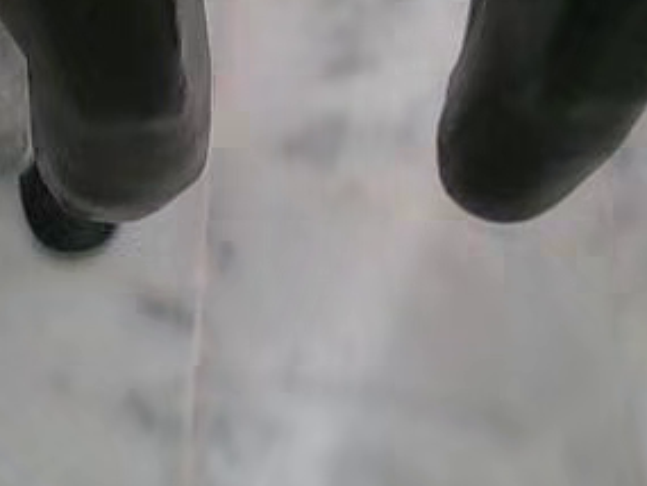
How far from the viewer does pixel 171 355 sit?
613 millimetres

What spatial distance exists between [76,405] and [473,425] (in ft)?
0.910

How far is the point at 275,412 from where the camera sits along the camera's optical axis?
24.65 inches

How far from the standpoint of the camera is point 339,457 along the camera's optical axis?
24.96 inches

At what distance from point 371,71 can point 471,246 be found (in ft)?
0.468

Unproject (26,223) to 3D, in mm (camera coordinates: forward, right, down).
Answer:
(597, -203, -13)

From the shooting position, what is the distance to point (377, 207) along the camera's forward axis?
2.081ft

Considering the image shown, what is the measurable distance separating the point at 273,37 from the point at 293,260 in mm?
156

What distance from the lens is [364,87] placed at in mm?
631

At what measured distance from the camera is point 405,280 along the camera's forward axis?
639mm

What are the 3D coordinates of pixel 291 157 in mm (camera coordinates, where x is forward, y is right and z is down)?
(624, -23, -59)

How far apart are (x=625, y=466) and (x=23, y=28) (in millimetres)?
672

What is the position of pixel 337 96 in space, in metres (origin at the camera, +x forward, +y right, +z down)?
(0.628, 0.008, -0.103)

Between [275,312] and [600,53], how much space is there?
22.01 inches

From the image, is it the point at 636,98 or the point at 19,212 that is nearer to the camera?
the point at 636,98

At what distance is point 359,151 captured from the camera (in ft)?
2.072

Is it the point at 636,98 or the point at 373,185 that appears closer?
the point at 636,98

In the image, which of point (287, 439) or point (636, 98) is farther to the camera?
point (287, 439)

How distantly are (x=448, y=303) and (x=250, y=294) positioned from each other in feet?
0.459

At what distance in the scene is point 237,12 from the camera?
61.5 centimetres

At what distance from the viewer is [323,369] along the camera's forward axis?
0.631 metres
